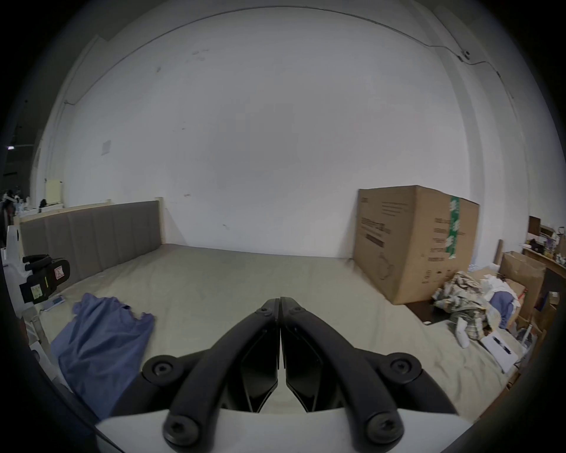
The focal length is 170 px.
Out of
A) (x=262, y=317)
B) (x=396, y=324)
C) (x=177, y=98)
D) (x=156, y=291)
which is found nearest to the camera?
(x=262, y=317)

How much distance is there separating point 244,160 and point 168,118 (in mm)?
866

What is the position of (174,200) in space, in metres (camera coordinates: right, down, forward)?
(-0.870, -0.216, 1.153)

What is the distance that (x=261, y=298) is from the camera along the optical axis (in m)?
0.626

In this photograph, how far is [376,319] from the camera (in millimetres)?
488

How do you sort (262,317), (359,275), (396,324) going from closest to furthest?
1. (262,317)
2. (396,324)
3. (359,275)

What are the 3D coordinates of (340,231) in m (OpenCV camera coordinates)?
(0.409, 0.034, 1.149)

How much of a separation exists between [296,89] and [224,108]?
554 mm

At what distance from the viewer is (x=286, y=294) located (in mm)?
665

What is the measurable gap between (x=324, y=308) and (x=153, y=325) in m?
0.607

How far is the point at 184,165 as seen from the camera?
110.3 cm

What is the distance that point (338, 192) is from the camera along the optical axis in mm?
1101

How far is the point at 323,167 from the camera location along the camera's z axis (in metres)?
1.076

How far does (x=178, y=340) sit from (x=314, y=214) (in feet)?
3.381

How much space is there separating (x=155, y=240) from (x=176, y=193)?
15.98 inches

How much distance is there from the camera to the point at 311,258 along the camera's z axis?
44.11 inches

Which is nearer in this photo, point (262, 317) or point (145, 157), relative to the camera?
point (262, 317)

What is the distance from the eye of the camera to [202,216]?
1.168 meters

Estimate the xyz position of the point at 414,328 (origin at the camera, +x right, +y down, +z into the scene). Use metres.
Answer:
(0.470, 0.361, 0.402)

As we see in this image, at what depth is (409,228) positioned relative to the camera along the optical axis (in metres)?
0.533

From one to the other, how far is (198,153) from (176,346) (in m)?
1.218

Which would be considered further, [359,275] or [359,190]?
[359,190]

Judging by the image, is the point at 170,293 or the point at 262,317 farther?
the point at 170,293
